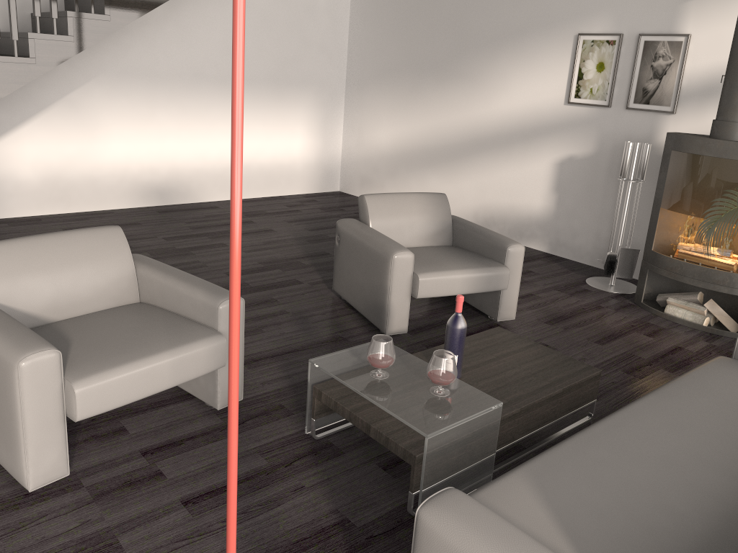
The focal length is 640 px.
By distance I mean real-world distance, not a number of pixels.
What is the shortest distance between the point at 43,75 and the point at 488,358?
4798 millimetres

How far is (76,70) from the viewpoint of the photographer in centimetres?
579

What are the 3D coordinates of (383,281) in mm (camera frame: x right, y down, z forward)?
(85, 168, 3653)

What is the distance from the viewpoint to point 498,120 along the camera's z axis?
241 inches

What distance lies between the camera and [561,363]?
2966mm

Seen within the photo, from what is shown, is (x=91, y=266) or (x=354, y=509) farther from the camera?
(x=91, y=266)

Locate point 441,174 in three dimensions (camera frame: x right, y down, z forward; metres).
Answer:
(0.77, -0.82, 6.77)

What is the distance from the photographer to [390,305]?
364 centimetres

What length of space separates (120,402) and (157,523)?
0.44 meters

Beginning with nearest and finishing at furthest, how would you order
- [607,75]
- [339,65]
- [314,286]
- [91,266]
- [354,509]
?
[354,509] < [91,266] < [314,286] < [607,75] < [339,65]

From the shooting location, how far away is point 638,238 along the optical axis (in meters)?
5.21

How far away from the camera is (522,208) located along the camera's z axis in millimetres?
6041

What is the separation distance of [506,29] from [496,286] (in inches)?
123

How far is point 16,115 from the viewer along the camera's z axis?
18.3ft

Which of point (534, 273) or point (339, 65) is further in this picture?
point (339, 65)

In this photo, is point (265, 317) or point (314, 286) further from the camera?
point (314, 286)

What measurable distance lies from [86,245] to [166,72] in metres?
3.97

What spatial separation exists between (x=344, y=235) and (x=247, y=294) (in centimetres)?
78

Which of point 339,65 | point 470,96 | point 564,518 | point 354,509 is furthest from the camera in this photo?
point 339,65

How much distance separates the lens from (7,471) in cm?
226

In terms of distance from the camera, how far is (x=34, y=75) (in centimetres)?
471

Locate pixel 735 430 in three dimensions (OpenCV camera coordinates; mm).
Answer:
(1237, 605, 2157)

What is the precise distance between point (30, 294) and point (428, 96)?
4.96m
